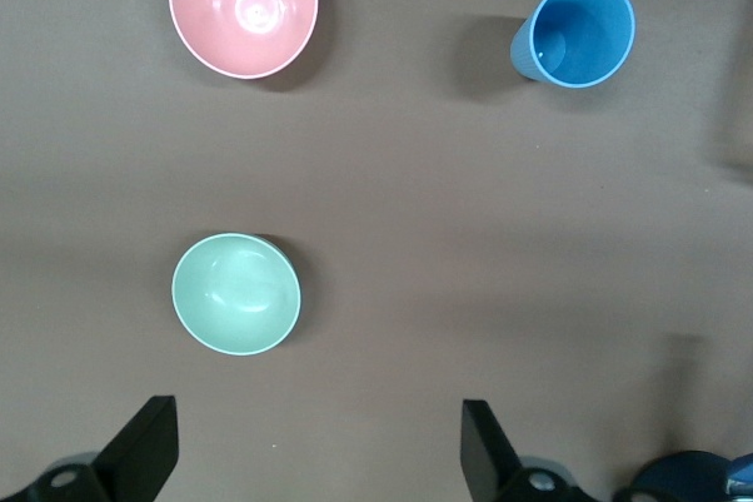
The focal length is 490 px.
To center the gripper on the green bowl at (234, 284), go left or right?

left

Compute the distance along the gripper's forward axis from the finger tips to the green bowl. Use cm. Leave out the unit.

38.7

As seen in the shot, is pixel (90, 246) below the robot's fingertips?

no

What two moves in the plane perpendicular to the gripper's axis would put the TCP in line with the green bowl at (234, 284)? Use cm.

left 12.4 / down 4.3

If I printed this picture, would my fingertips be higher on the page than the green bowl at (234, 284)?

no

